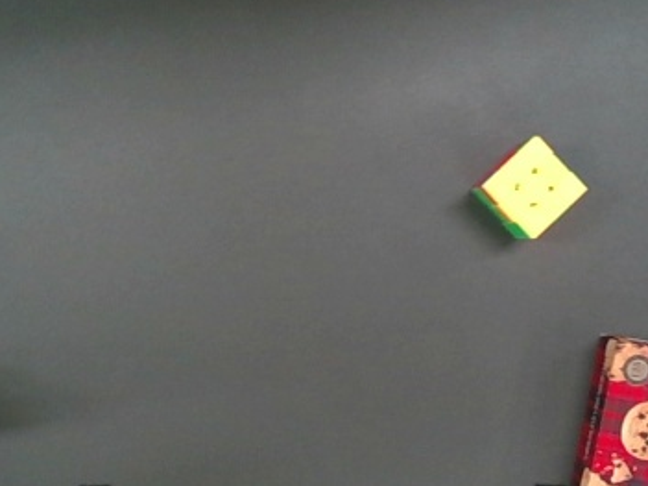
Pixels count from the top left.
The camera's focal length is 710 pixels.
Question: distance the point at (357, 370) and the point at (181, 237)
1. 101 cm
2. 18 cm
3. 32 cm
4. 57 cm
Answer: 2

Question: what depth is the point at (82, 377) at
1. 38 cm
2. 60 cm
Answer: 2

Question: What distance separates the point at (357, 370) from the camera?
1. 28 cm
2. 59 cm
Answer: 2

